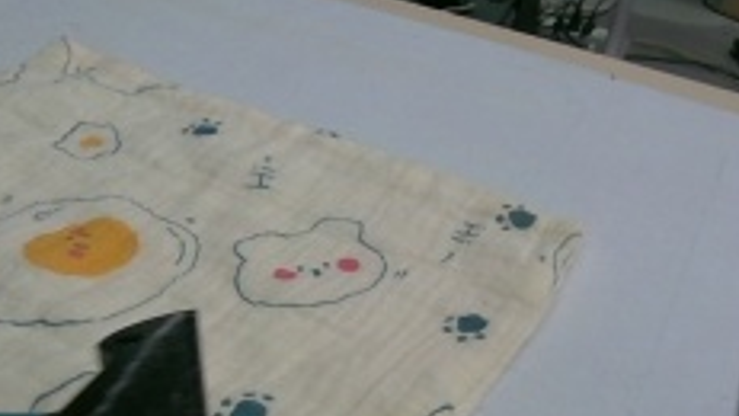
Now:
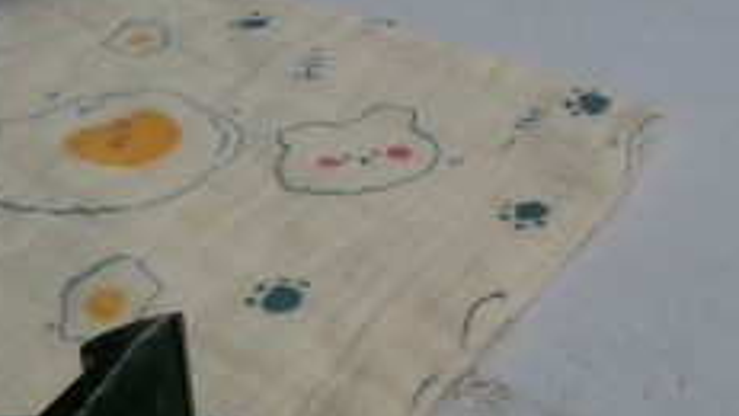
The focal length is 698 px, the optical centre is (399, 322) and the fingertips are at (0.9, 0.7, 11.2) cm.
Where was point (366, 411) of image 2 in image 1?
out of view
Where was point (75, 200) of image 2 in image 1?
[36, 311]
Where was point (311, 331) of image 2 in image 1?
out of view
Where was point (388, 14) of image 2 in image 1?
[329, 124]
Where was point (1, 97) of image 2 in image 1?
out of view
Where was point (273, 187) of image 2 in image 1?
[232, 299]
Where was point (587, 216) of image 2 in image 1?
[520, 328]
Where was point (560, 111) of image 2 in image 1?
[493, 225]
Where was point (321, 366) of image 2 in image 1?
out of view
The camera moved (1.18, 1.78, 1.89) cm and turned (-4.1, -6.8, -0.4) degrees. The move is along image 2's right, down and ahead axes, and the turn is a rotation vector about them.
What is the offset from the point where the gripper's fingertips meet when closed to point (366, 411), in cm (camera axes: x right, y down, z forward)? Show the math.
Match in image 1: out of view, so can't triangulate
Depth ~ 16.7 cm
Right of the camera = (x - centre x) * depth / focal length = (366 - 399) * 16.7 / 698 = -0.8 cm
Down from the camera = (y - centre y) * depth / focal length = (411 - 322) * 16.7 / 698 = 2.1 cm
Offset = (right, down, depth) - fingertips = (-0.8, 2.1, 16.7) - (0.9, 0.7, 11.2) = (-1.7, 1.4, 5.5) cm
Between the fingers? no
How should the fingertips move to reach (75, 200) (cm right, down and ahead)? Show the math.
Match in image 1: (36, 311)
Lens distortion: small
With the camera's turn undone = (36, 311) rotated by (4.1, 6.8, 0.4) degrees = (135, 261)
Disparity in y = 261 - 200 = 61 px
Pixels from centre = 261 - 322 = -61 px
Depth = (focal length * move down - pixels from centre * move ahead) / disparity = (698 * 1.78 - (-61) * 1.89) / 61 = (1242.44 - (-115.29)) / 61 = 1357.73 / 61 = 22.3 cm
Right of the camera = (x - centre x) * depth / focal length = (75 - 399) * 22.3 / 698 = -10.4 cm
Down from the camera = (y - centre y) * depth / focal length = (200 - 322) * 22.3 / 698 = -3.9 cm
Offset = (right, down, depth) - fingertips = (-10.4, -3.9, 22.3) - (0.9, 0.7, 11.2) = (-11.3, -4.6, 11.1) cm
Between the fingers? no
